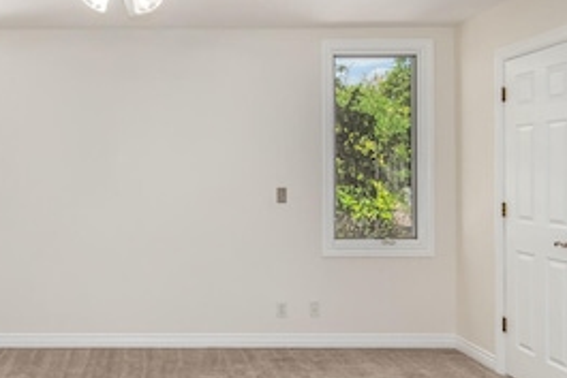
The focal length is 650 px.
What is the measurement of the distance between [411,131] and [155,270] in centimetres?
227

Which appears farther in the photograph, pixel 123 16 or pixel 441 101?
pixel 441 101

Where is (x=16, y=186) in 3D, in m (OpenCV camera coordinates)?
(-2.05, -0.01, 4.70)

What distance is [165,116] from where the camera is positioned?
16.2ft

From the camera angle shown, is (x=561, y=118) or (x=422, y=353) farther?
(x=422, y=353)

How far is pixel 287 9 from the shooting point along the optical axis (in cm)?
452

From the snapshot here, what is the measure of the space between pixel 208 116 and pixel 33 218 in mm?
1573

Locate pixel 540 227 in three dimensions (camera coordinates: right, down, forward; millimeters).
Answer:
(1471, 217, 4343)

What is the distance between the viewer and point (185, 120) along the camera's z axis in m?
4.98

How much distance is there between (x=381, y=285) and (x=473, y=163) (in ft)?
3.70

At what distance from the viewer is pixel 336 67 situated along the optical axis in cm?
528

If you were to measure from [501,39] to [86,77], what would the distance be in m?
2.92

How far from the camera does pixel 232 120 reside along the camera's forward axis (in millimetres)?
5053

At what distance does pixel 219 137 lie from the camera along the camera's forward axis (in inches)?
198

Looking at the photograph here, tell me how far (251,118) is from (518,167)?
1.83m

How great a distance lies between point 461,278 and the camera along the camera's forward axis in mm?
5384

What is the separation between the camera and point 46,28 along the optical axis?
4.70m

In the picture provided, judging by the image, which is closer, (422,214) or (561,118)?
(561,118)

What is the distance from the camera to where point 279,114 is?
16.8ft

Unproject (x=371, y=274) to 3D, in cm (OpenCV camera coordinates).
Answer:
(62, 65, 530)

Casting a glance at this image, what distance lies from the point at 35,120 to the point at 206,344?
217 cm
